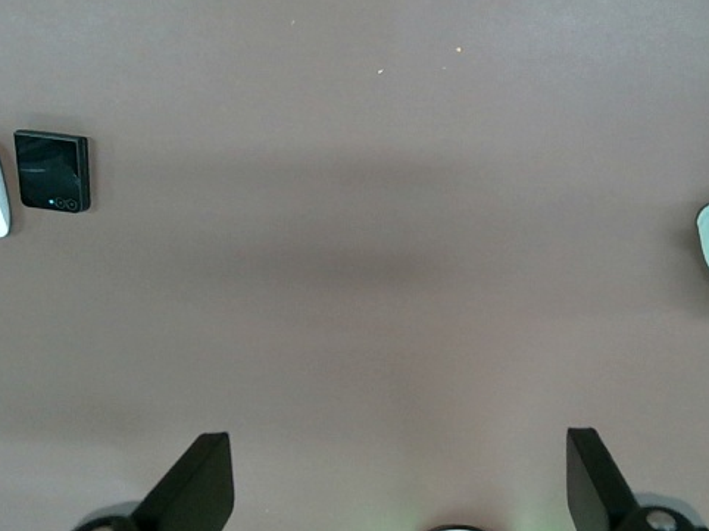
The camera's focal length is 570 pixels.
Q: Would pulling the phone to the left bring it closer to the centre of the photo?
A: no
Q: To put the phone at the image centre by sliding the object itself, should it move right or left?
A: right
